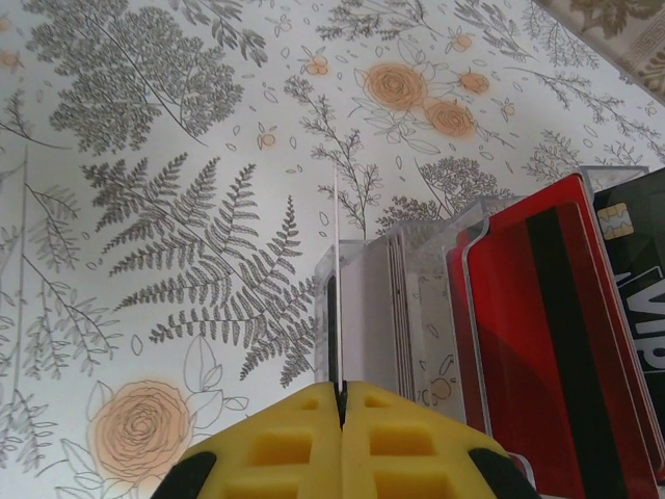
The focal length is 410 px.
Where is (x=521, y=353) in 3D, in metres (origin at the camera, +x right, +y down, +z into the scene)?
(0.060, 0.034, 0.131)

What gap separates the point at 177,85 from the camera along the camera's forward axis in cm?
24.2

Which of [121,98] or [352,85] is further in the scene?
[352,85]

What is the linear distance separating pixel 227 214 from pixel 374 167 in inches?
3.46

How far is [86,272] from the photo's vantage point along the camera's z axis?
19.3cm

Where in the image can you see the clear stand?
(416, 260)

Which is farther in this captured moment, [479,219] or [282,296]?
[282,296]

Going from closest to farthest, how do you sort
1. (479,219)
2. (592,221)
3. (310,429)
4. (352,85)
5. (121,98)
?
(310,429)
(592,221)
(479,219)
(121,98)
(352,85)

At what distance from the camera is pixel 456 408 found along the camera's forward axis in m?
0.146

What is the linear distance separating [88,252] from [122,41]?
14.2 centimetres

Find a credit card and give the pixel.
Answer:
[336,239]

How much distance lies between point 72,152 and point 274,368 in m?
0.160

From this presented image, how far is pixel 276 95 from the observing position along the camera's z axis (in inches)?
9.79

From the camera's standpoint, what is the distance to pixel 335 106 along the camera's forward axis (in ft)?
0.822

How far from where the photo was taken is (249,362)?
18.7 cm

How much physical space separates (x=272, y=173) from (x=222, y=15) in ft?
0.422

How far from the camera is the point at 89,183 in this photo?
0.693 feet

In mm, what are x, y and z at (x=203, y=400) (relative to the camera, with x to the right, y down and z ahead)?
(-59, 67, 178)

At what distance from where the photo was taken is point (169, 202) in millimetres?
213
